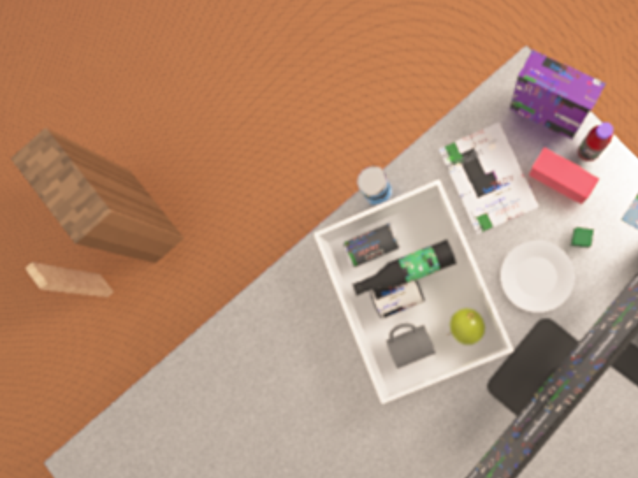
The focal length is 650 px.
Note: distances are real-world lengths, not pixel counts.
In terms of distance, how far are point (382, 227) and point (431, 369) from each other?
0.346 meters

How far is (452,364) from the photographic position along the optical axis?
1.453 meters

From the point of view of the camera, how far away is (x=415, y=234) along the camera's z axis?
4.968ft

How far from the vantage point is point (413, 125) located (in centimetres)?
246.9

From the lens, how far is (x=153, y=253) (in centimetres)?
250.8

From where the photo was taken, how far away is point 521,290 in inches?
56.87

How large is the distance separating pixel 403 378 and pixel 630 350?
50.7cm

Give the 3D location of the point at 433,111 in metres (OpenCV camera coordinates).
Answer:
(0.437, -0.484, 2.461)

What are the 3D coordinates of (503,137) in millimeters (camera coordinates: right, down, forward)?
(431, -235, 1493)

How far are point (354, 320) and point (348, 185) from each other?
1.129m

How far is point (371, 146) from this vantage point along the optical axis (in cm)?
249.0

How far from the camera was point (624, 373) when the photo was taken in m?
1.370

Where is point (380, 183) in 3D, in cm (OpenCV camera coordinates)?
(13.7, -12.2, 142.7)

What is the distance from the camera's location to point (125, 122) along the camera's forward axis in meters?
2.712

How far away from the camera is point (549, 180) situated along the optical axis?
4.679ft
